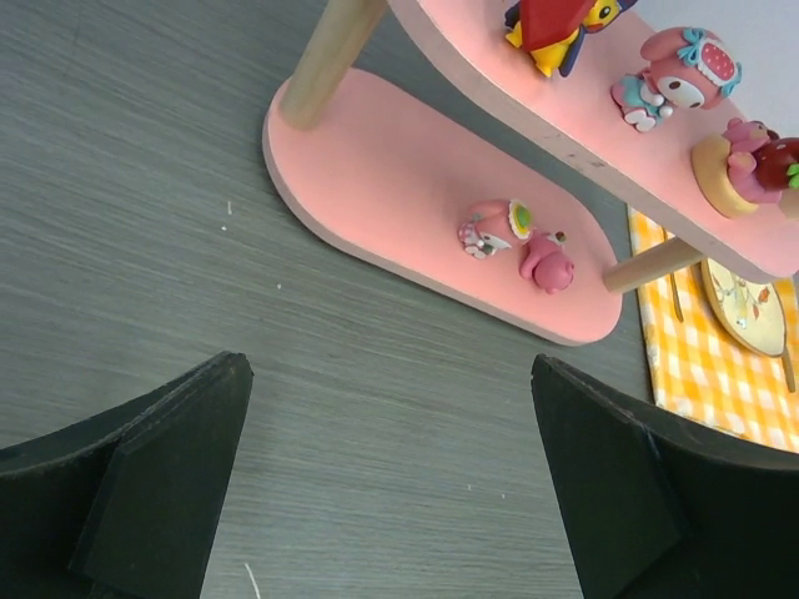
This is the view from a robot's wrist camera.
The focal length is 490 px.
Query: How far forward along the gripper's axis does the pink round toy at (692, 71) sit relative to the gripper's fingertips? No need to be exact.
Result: Around 17 centimetres
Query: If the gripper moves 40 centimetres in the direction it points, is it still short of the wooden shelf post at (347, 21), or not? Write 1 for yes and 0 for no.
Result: 0
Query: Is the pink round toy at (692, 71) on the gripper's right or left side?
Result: Right
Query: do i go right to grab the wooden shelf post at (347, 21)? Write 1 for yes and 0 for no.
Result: 0
